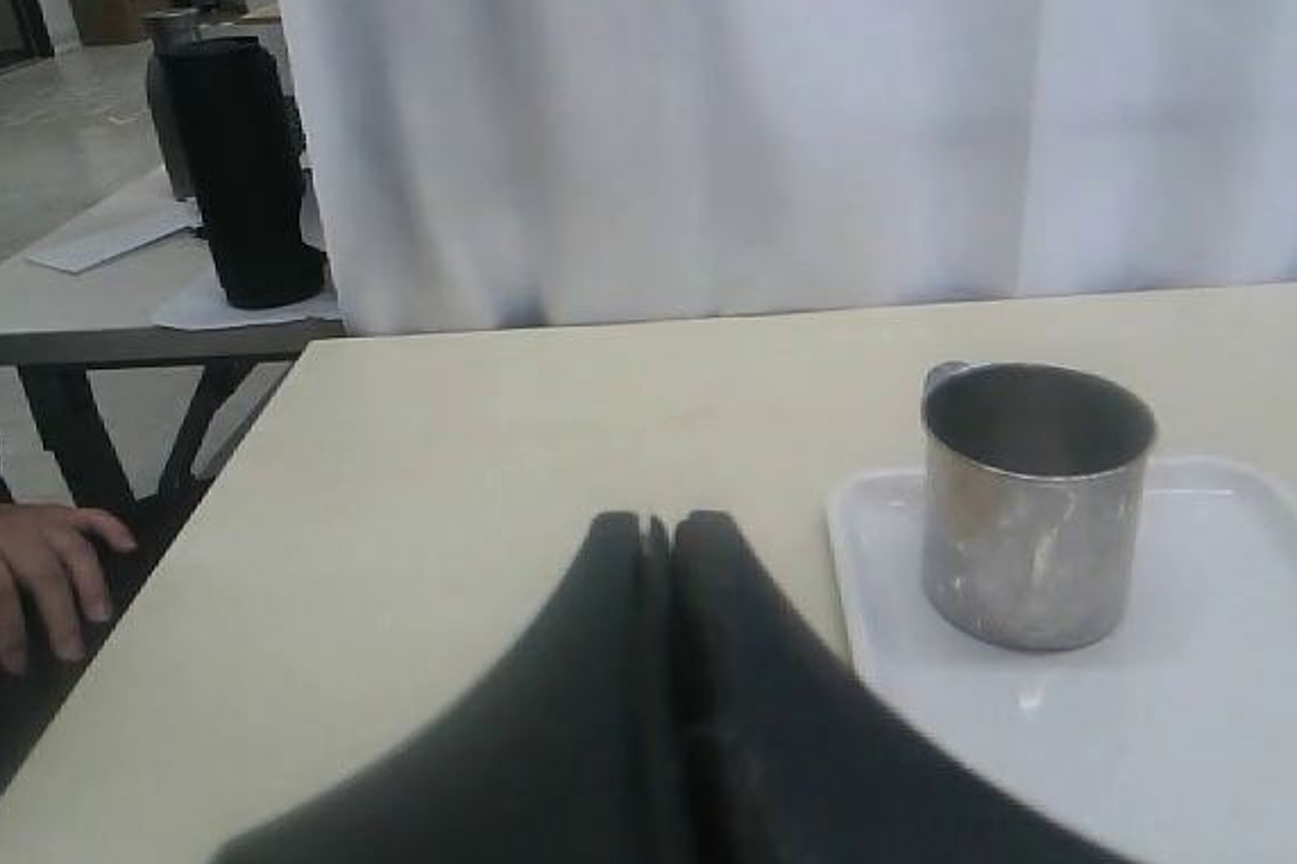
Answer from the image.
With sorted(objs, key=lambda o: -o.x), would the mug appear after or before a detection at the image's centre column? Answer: before
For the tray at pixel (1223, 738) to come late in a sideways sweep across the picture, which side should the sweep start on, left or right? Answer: left
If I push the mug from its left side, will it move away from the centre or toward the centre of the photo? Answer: away from the centre
